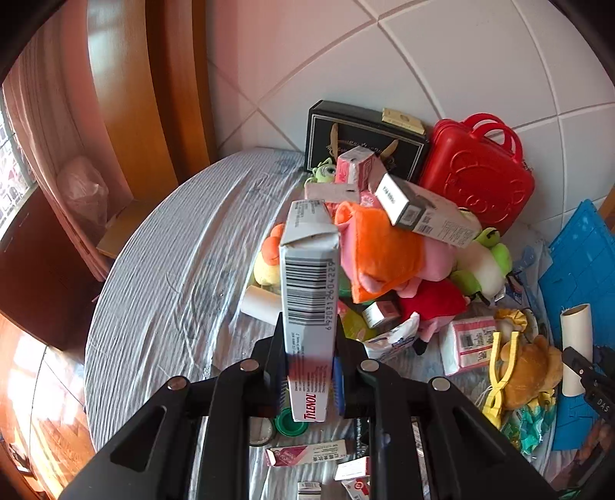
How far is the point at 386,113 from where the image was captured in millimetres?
457

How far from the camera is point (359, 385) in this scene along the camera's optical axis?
0.072 m

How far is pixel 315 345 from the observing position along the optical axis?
0.272ft

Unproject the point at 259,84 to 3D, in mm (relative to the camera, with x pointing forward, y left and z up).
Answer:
(517, 134, 494)

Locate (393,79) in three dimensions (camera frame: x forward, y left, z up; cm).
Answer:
(43.7, -21.7, 45.7)

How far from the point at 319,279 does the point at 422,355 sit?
14.32 inches

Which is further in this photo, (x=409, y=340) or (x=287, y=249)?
(x=409, y=340)

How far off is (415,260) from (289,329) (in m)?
0.237

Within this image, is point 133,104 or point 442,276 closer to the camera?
point 442,276

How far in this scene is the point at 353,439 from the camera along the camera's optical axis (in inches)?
10.30

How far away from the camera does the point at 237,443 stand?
0.144ft

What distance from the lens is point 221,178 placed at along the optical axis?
56.8 cm

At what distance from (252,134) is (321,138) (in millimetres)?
279

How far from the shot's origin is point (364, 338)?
1.051 feet

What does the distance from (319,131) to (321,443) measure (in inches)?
23.54

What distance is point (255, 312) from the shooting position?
0.339 meters

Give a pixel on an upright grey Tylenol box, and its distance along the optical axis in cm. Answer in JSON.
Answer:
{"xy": [308, 292], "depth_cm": 7.3}

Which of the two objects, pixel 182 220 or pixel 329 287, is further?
pixel 182 220
